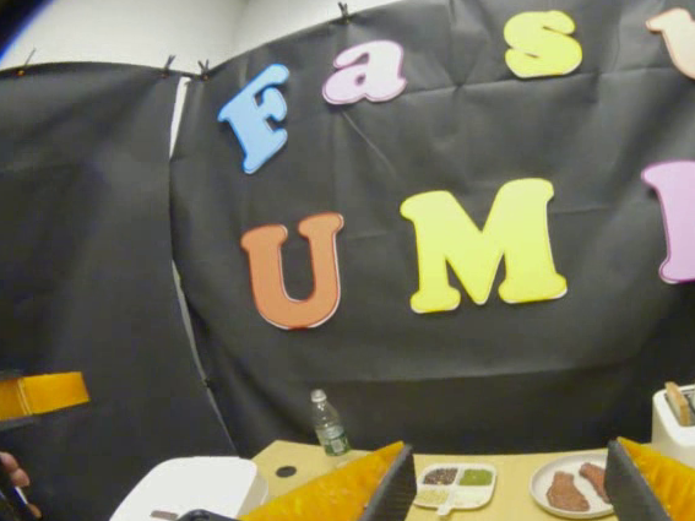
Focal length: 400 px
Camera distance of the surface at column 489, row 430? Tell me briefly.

Around 80.9 centimetres.

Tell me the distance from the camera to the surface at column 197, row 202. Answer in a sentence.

The camera is 115.4 centimetres from the surface at column 197, row 202.

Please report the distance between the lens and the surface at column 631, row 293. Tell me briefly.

Looks like 68.3 centimetres.

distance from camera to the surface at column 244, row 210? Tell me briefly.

About 112.7 centimetres from the camera.

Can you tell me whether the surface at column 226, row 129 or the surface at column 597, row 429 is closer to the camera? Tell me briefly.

Going with the surface at column 597, row 429.

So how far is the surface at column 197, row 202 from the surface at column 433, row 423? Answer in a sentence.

My estimate is 97.0 centimetres.

